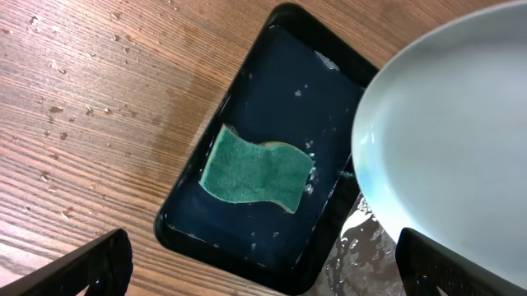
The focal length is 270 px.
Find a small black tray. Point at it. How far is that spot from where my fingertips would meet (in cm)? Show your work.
Where the fingertips would meet: at (261, 243), depth ≈ 9.5 cm
Small black tray: at (284, 99), depth ≈ 30.9 cm
Forward = object depth − fingertip depth = 30.9 − 9.5 = 21.4 cm
Right of the fingertips ≈ 2.4 cm
Down from the fingertips ≈ -9.1 cm
Distance = √(forward² + right² + down²) = √(21.4² + 2.4² + (-9.1)²) = 23.4 cm
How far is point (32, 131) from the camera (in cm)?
24.1
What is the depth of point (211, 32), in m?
0.282
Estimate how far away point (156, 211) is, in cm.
27.7
